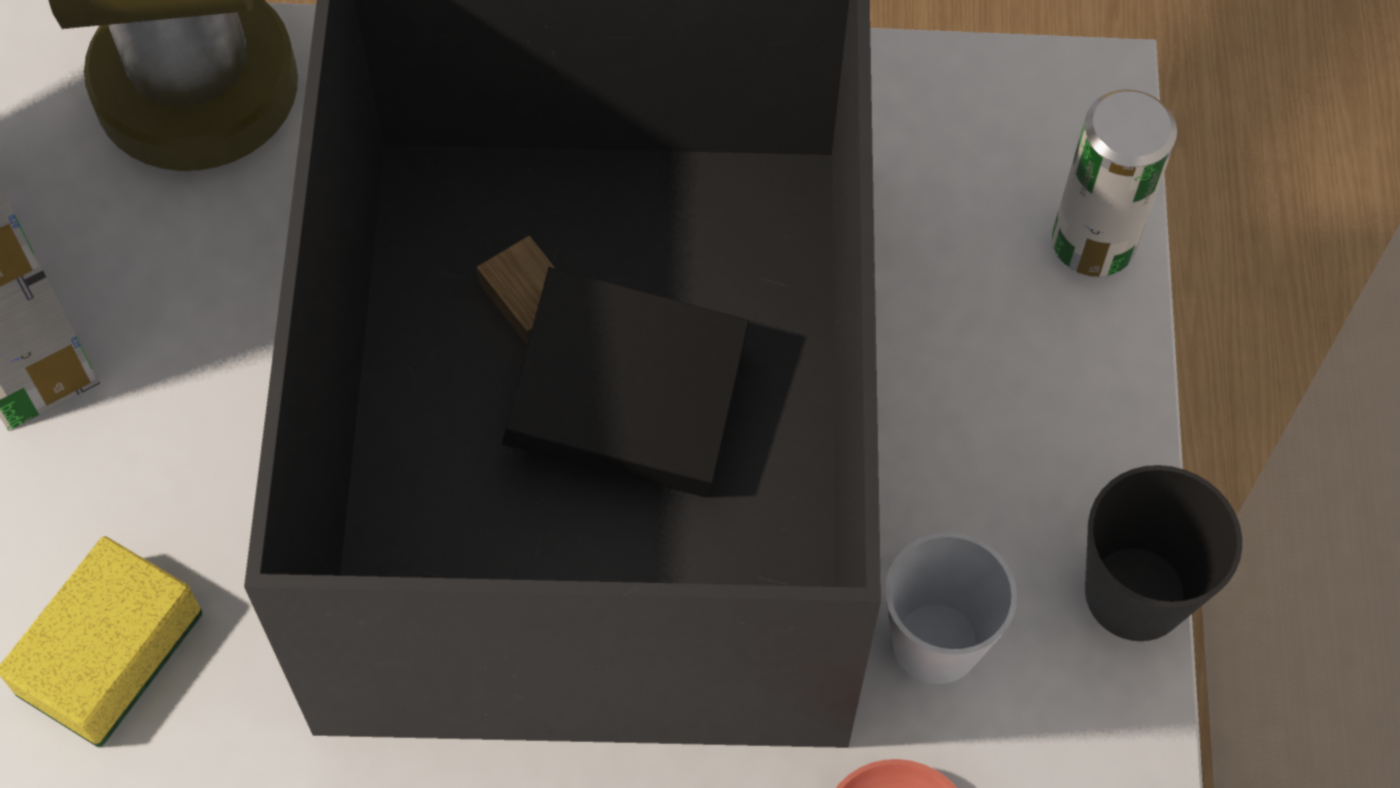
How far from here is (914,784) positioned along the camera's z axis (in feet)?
3.971

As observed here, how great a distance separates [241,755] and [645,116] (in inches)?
18.10

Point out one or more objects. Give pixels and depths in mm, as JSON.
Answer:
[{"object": "block", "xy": [516, 283], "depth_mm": 1337}, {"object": "sponge", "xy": [101, 641], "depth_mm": 1211}]

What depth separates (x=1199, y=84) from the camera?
2581 mm

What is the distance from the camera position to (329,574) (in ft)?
4.044

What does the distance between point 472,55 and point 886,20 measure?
1371 mm

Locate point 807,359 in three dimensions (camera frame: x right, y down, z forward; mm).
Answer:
(66, -21, 1338)

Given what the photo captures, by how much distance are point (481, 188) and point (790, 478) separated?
0.279 meters

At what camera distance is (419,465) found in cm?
130.3

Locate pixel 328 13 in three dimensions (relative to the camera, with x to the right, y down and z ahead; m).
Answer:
(-0.201, -0.206, 1.189)

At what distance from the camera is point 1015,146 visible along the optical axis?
4.638 ft

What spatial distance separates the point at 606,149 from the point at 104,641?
443 millimetres

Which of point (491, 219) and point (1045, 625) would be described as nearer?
point (1045, 625)

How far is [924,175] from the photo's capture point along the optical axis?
1.403 metres

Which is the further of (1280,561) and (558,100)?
(1280,561)

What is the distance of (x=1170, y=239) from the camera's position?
8.147ft

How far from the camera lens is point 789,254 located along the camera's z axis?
1.372 metres
